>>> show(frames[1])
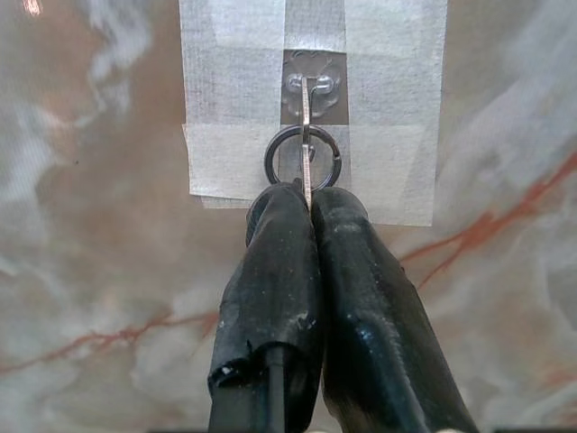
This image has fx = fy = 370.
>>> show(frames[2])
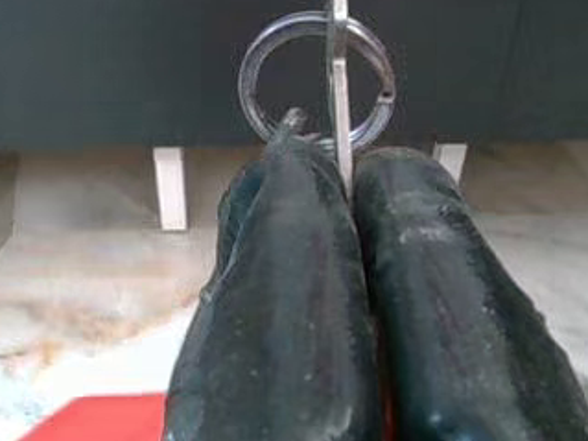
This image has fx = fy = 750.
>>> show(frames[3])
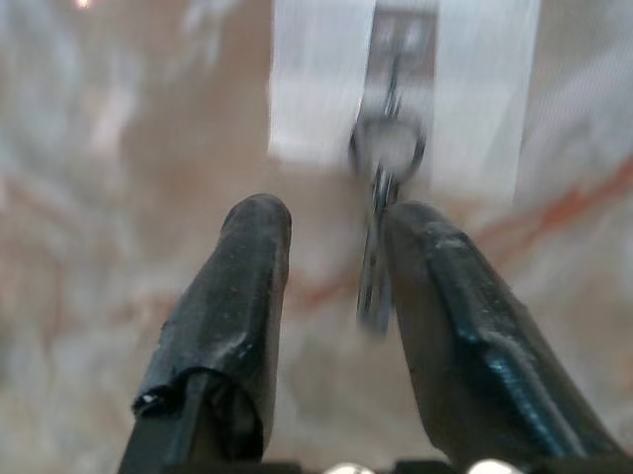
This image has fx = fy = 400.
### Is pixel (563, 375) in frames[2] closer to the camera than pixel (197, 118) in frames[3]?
Yes.

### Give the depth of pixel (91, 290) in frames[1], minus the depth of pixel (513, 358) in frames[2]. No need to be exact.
0.11m.

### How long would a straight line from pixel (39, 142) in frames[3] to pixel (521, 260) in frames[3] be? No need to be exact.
Roughly 0.22m.

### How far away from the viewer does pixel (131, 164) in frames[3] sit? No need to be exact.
Roughly 0.17m.

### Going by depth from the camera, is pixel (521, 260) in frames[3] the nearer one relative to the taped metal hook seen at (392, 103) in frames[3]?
No.

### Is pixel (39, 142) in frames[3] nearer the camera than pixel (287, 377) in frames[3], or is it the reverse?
Pixel (39, 142) in frames[3].

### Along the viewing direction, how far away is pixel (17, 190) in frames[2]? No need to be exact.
Roughly 1.19m.

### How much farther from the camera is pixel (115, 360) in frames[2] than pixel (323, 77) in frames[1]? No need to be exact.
0.81m.

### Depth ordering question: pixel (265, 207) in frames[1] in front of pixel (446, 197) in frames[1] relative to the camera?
Yes.

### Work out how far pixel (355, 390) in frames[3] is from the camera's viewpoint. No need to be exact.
Roughly 0.22m.

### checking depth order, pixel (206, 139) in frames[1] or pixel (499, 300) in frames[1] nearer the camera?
Pixel (206, 139) in frames[1].

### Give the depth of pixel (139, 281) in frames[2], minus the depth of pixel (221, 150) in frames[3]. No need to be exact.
0.89m.

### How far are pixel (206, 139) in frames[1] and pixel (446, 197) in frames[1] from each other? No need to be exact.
Roughly 0.10m.

